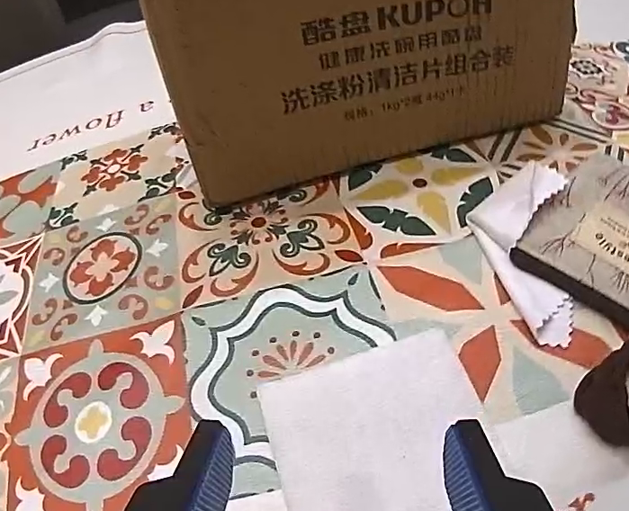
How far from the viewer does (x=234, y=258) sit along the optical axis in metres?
0.28

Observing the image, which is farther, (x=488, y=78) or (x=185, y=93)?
(x=488, y=78)

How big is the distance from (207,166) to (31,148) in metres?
0.23

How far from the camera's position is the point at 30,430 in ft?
0.73

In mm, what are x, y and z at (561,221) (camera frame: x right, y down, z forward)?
(116, -17, 242)

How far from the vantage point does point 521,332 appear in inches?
8.76

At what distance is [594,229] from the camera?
23.5cm

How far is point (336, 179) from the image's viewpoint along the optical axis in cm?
31.6

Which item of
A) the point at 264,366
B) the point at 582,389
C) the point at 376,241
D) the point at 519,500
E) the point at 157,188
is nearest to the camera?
the point at 519,500

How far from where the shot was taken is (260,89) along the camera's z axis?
261mm

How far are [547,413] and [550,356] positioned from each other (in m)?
0.03

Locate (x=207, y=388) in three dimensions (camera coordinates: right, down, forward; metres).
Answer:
(-0.046, 0.056, 0.227)

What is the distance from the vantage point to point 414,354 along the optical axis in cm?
22.0

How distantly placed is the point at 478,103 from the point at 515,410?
18.2 cm

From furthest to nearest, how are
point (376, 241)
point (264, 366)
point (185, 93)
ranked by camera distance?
point (376, 241) > point (185, 93) > point (264, 366)

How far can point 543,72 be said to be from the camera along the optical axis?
0.30 metres

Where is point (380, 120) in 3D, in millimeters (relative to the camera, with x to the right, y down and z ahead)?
(35, -74, 293)

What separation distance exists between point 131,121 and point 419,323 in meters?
0.29

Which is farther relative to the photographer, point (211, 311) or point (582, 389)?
point (211, 311)

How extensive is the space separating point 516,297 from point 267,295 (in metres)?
0.11

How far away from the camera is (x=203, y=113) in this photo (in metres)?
0.26

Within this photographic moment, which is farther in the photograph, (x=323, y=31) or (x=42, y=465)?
(x=323, y=31)

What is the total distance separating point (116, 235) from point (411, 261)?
0.17 meters
